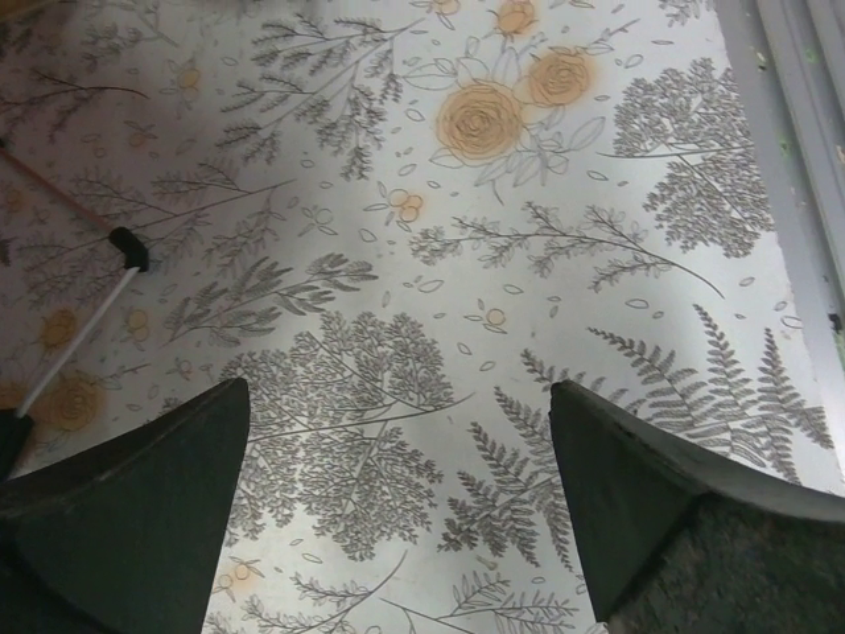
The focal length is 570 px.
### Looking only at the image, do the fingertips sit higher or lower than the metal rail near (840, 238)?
Lower.

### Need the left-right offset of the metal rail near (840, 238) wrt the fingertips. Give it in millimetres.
192 mm right.

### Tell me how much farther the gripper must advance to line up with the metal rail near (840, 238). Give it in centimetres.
10.5 cm.

